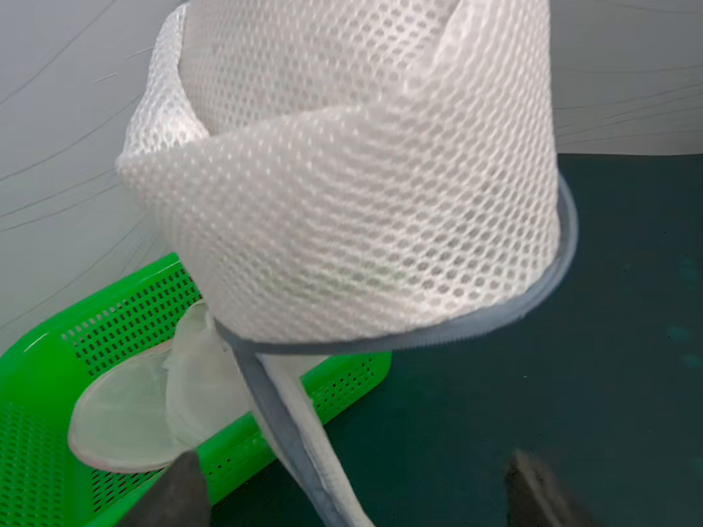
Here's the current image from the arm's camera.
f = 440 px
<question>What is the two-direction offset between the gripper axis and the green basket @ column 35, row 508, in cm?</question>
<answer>left 25.9cm; down 25.6cm</answer>
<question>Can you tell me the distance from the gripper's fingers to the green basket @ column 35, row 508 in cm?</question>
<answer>39.6cm</answer>
